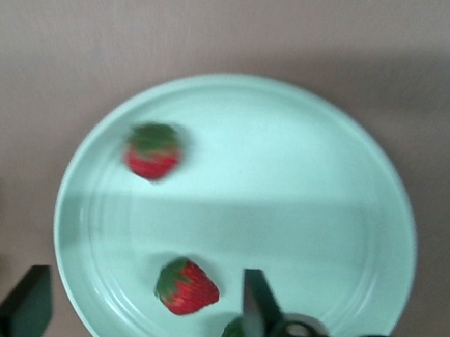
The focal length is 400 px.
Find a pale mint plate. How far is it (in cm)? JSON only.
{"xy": [304, 202], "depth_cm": 23.0}
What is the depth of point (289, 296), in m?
0.242
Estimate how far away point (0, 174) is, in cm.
26.6
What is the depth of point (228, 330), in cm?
25.0
